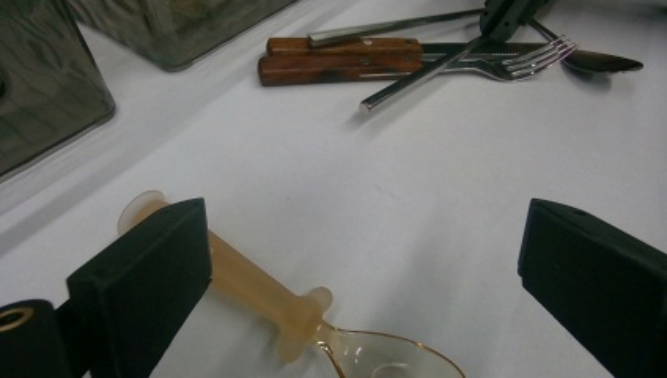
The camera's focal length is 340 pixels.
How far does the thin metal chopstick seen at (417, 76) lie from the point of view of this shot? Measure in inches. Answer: 7.9in
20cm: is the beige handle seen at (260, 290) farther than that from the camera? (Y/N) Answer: N
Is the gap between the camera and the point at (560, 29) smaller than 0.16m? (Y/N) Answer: N
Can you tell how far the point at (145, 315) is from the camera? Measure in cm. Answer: 6.4cm
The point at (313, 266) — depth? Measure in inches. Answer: 5.3in
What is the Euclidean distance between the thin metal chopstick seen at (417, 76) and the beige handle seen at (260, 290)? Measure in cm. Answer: 15.1cm
